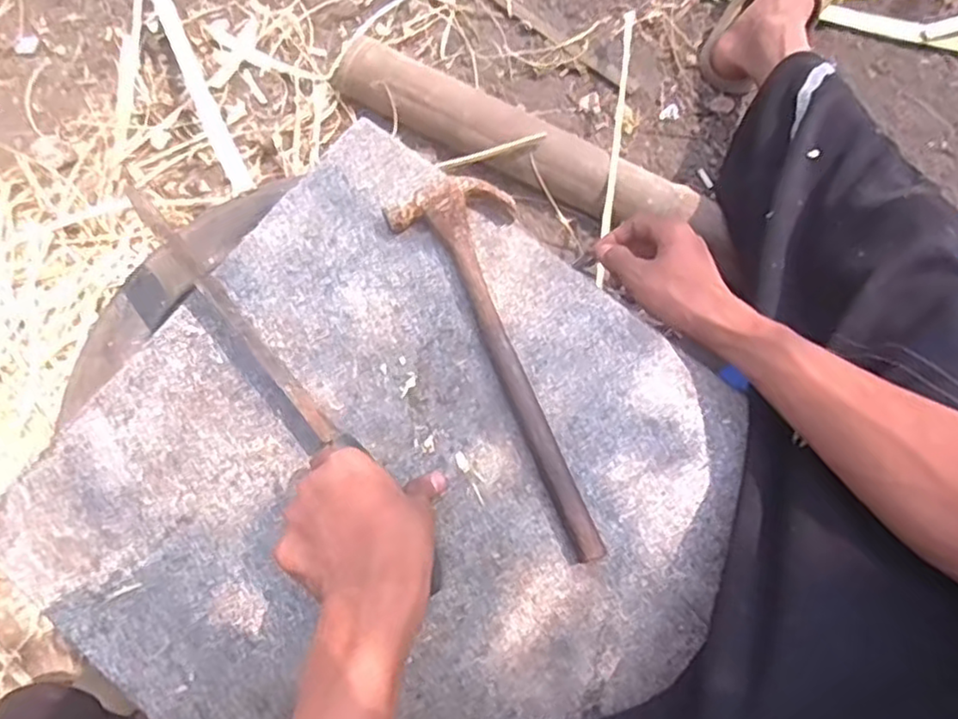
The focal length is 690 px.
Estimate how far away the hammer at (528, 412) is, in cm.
52.5
